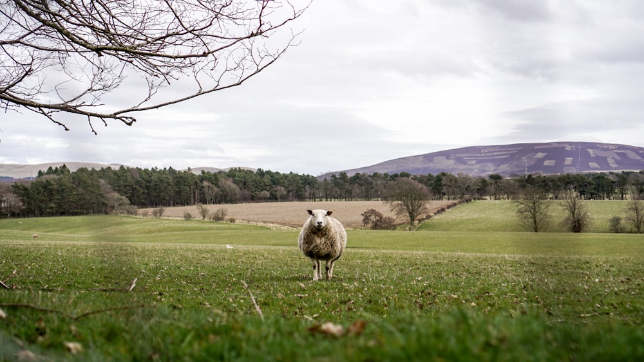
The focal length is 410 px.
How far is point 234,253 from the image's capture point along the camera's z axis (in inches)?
1056

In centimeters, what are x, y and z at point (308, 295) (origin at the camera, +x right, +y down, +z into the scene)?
(-35, 308, 1112)

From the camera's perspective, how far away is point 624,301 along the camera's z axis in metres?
9.66

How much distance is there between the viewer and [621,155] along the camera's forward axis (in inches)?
919

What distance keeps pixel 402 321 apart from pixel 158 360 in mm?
2023

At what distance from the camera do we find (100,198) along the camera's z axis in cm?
1545

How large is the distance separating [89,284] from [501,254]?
1170 inches

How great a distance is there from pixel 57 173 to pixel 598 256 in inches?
1444

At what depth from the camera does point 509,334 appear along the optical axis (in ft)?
9.60

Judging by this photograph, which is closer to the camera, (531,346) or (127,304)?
(531,346)

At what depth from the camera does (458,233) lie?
6356cm

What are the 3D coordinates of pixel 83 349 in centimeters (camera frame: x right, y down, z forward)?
(-195, 138, 339)

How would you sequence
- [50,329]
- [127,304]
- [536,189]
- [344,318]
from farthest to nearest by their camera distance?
[536,189]
[344,318]
[127,304]
[50,329]

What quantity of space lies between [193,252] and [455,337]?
25.9 meters

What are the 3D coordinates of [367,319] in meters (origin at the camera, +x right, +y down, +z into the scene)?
(0.59, 1.80, 5.38)

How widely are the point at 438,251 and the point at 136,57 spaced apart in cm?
3230

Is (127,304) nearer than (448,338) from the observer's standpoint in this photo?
No

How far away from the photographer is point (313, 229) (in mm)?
14969

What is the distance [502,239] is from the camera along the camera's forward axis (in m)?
53.0

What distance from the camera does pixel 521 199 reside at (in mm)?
38656

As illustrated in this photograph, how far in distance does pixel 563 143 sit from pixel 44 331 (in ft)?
27.2

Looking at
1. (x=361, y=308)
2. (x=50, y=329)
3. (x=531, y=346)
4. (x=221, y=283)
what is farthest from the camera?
(x=221, y=283)

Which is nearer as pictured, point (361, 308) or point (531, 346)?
point (531, 346)
